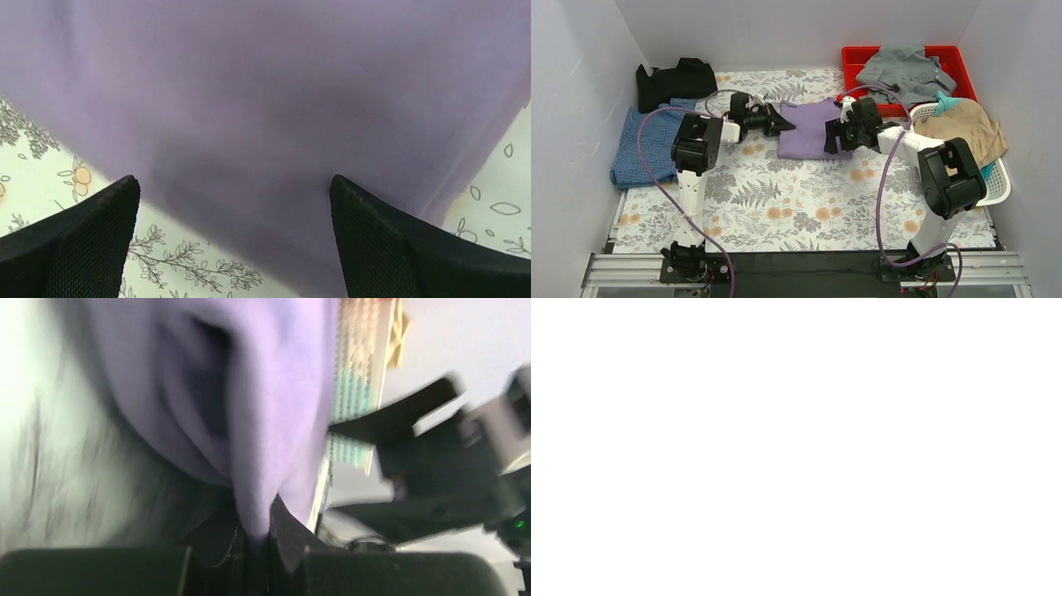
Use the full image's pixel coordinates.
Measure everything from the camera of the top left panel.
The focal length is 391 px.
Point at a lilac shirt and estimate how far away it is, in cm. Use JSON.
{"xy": [246, 40], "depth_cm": 16.9}
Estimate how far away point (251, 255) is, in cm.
19.0
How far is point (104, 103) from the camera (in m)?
0.195
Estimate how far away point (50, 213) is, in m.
0.221
